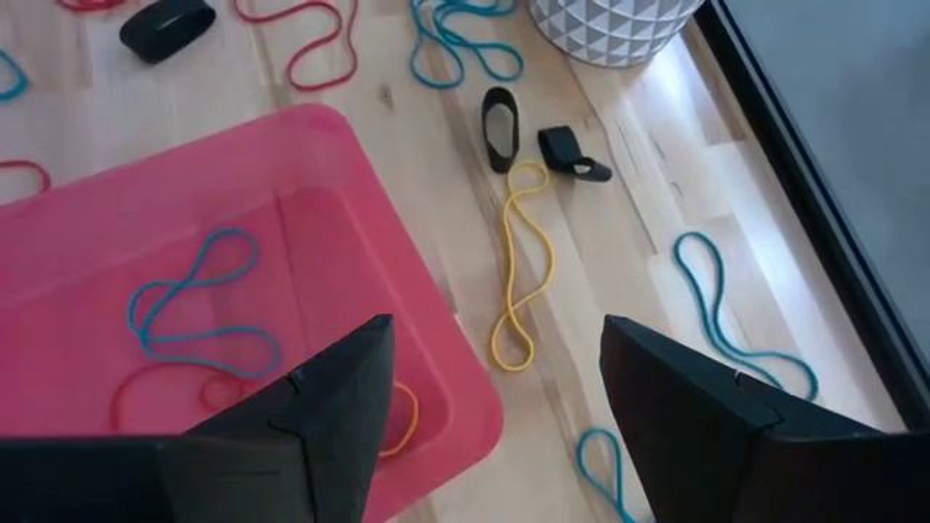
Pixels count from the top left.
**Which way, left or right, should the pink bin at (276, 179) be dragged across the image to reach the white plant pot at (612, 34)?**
Right.

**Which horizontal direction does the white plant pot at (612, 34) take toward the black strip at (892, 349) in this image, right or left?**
Right.

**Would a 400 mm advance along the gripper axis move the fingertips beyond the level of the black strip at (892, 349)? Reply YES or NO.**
YES.

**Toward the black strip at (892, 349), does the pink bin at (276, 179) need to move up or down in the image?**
Down.

